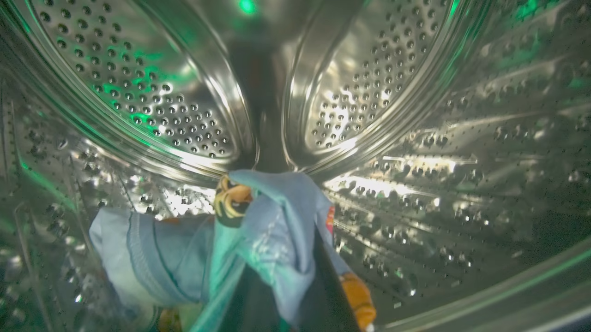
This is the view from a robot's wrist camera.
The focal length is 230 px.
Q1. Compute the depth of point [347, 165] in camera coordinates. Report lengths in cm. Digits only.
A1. 32.5

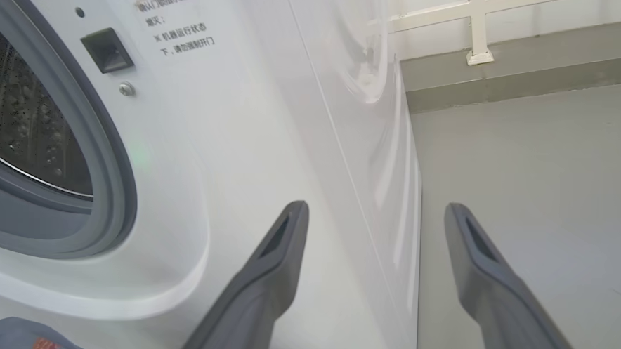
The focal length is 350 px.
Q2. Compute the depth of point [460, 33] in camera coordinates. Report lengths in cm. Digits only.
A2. 90.5

